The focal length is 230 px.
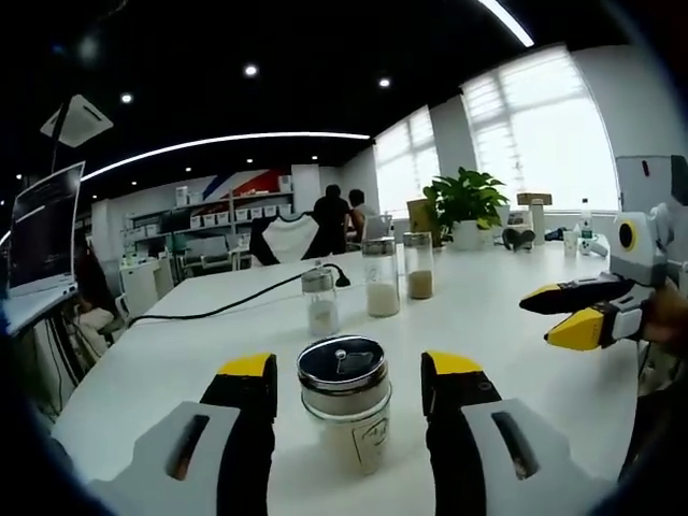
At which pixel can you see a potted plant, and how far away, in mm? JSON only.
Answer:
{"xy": [466, 199], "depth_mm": 845}

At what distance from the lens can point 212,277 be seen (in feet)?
2.72

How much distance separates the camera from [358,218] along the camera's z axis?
2.70 meters

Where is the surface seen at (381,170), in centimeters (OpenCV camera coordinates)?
(58.1, -166.9, 418.0)

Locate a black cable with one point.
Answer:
(237,304)

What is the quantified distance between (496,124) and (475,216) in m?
2.03

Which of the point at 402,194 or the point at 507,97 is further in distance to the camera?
the point at 402,194

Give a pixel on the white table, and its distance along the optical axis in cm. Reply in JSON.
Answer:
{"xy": [194, 355], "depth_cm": 23.9}

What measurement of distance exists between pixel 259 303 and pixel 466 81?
324.2 centimetres

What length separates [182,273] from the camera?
3.51 metres

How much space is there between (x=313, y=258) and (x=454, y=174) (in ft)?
7.79

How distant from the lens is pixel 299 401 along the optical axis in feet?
0.56

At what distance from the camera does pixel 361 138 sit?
4229 mm

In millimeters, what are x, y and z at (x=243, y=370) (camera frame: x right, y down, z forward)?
(-49, 52, 86)

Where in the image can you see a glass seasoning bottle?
(346,414)

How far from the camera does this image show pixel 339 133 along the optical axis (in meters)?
3.57

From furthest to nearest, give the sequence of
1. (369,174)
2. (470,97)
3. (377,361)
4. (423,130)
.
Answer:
(369,174)
(423,130)
(470,97)
(377,361)

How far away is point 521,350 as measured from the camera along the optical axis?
0.19 m

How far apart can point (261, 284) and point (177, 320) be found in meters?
0.31

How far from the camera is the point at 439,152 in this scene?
2754 millimetres
